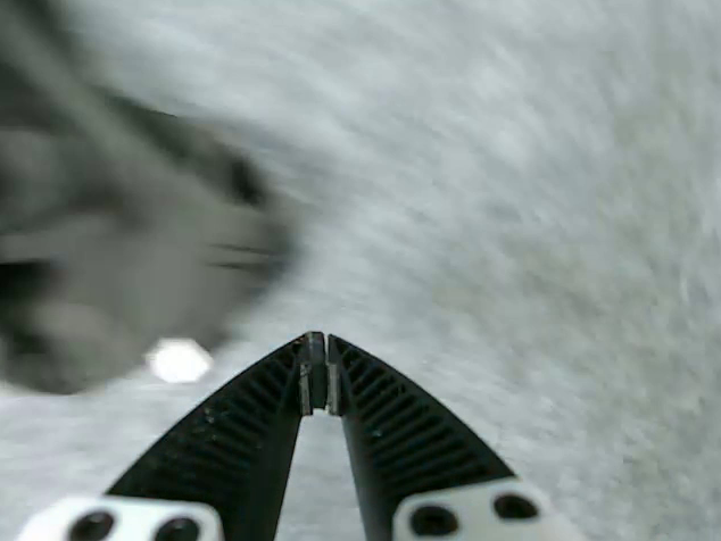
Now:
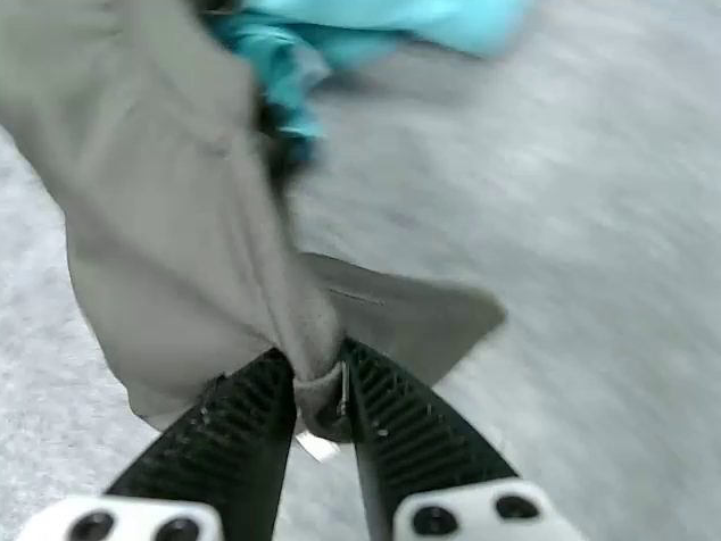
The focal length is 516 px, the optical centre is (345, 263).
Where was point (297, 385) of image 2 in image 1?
moved
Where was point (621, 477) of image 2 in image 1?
[615, 386]
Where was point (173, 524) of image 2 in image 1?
on the gripper
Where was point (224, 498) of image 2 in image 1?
on the gripper
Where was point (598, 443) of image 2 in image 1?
[584, 341]
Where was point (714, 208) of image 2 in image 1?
out of view
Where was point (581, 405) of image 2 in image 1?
[561, 288]
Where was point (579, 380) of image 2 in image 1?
[558, 251]
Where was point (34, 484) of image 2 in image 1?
out of view
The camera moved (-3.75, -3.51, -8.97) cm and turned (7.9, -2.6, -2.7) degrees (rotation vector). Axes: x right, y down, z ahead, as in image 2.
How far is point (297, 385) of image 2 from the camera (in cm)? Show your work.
Same point in image 1: it moved, so can't triangulate
Depth ~ 11.6 cm
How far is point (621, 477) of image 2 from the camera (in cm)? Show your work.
Same point in image 1: (615, 386)
Lens distortion: small
Without the rotation = (615, 386) rotated by (-7.9, 2.6, 2.7) degrees = (651, 483)
Shift in x = 651 - 621 = 30 px
Pixels from centre = 651 - 345 = 306 px
Depth = (focal length * move right - pixels from centre * move ahead) / shift = (516 * (-3.75) - 306 * (-8.97)) / 30 = (-1935 - (-2744.82)) / 30 = 809.82 / 30 = 27.0 cm
